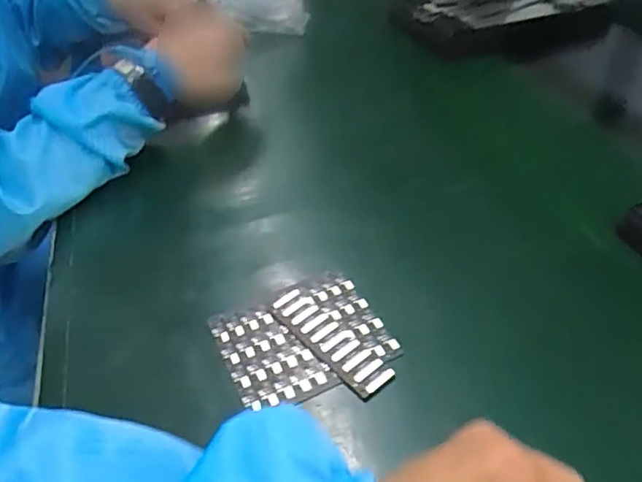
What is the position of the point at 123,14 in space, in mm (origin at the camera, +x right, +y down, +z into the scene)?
(-272, -312, 790)

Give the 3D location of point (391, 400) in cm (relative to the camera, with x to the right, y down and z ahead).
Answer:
(4.0, 9.1, 32.8)

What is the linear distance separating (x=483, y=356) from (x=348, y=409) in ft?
0.301

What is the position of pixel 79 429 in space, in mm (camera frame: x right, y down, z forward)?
(-111, 87, 264)

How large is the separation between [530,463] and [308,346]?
0.166 metres

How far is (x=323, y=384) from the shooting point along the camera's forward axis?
1.111 feet

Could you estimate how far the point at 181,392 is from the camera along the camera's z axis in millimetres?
356

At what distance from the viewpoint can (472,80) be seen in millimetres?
711

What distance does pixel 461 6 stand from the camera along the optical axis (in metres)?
0.777

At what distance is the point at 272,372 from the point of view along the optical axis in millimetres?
348

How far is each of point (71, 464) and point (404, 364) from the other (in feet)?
0.613

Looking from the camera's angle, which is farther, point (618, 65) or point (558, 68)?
point (618, 65)

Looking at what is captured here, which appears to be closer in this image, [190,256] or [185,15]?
[190,256]

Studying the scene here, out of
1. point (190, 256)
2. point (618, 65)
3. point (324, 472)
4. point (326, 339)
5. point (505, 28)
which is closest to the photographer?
point (324, 472)

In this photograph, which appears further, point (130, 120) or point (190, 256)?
point (130, 120)

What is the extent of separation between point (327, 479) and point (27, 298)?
0.470m

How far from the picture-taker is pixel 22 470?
0.790 ft

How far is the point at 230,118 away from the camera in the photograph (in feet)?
2.030

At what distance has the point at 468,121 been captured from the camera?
72.8cm

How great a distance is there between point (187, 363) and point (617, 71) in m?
1.059

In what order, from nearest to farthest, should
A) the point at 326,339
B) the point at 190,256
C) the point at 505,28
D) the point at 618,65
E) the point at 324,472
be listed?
the point at 324,472 < the point at 326,339 < the point at 190,256 < the point at 505,28 < the point at 618,65

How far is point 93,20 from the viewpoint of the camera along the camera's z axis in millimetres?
778

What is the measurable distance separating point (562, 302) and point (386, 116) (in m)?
0.308
